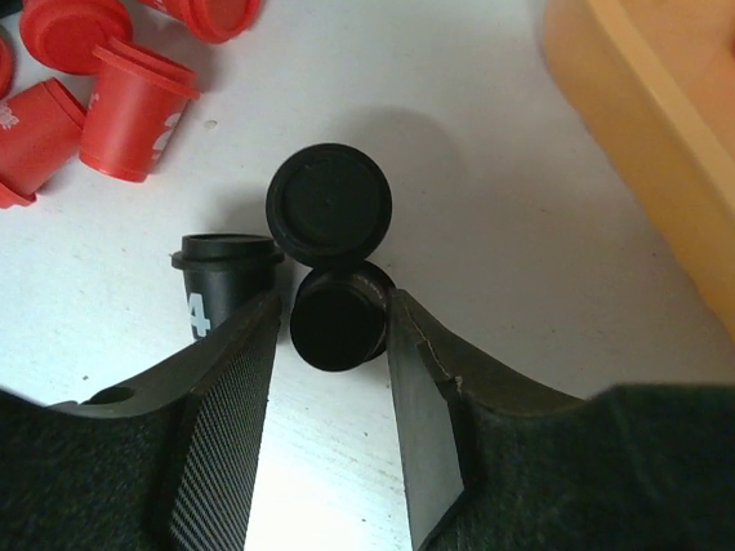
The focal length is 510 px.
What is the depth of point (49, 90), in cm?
17.3
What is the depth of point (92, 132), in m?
0.169
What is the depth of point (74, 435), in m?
0.043
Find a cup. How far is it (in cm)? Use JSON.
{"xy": [7, 151], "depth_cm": 16.8}
